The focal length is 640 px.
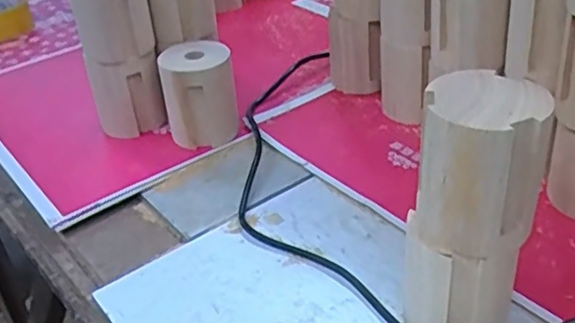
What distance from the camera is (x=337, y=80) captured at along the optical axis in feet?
2.71

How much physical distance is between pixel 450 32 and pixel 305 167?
20.7 centimetres

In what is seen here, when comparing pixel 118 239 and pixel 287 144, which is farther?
pixel 287 144

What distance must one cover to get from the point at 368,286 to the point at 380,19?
1.094ft

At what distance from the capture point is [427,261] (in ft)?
1.47

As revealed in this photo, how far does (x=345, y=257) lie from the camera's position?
58.3 centimetres

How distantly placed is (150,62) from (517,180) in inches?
18.78

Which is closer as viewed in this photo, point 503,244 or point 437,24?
point 503,244

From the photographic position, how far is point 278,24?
104.3 cm

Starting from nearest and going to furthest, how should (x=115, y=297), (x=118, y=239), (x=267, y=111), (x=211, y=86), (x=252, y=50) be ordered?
1. (x=115, y=297)
2. (x=118, y=239)
3. (x=211, y=86)
4. (x=267, y=111)
5. (x=252, y=50)

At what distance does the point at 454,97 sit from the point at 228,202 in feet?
1.00

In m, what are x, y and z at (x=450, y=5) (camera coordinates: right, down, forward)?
(0.158, -0.151, 0.618)

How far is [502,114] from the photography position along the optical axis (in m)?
0.39

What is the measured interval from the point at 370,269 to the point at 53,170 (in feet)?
1.56

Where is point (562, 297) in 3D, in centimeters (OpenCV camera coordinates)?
(22.4, 11.1, 52.0)

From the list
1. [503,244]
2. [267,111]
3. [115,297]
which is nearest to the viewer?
[503,244]

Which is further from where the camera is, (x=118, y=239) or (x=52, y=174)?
(x=52, y=174)

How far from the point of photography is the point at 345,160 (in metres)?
0.72

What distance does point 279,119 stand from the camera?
31.12 inches

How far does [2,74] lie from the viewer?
1.03 metres

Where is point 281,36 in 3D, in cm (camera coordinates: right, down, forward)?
(-0.9, -19.2, 98.6)

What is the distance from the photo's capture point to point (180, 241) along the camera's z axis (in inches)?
24.24

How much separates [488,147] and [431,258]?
101mm
